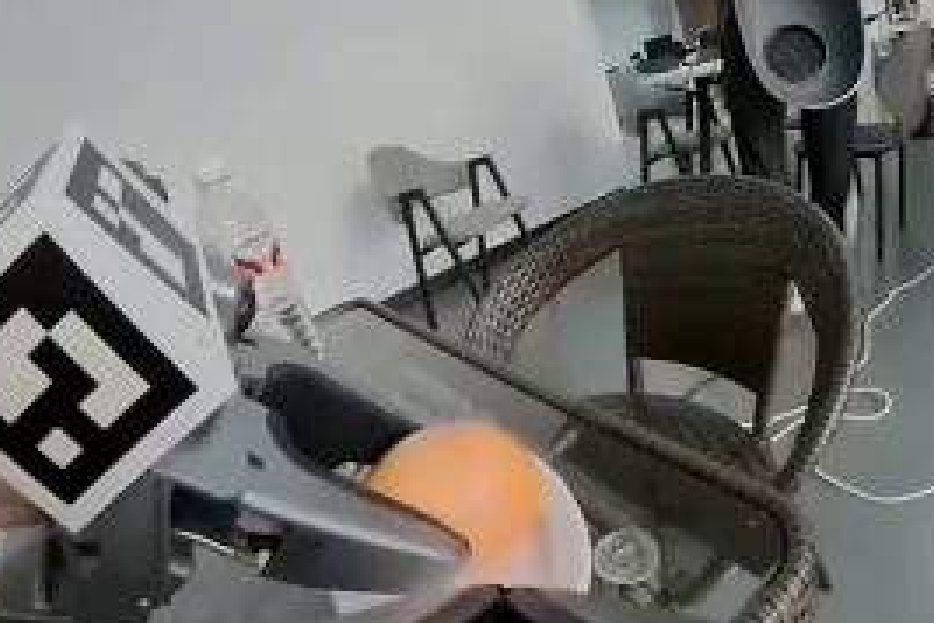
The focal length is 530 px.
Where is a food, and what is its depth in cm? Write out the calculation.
Position in the image: (467, 474)
Edges: (405, 439), (537, 524)
Apparent span = √((537 - 405)² + (524 - 439)²) = 157 px
True span ≈ 6.5 cm
Distance = focal length · true span / apparent span = 530 · 6.5 / 157 = 21.9 cm
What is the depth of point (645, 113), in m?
2.07
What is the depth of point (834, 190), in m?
1.45
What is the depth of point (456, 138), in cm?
234.4
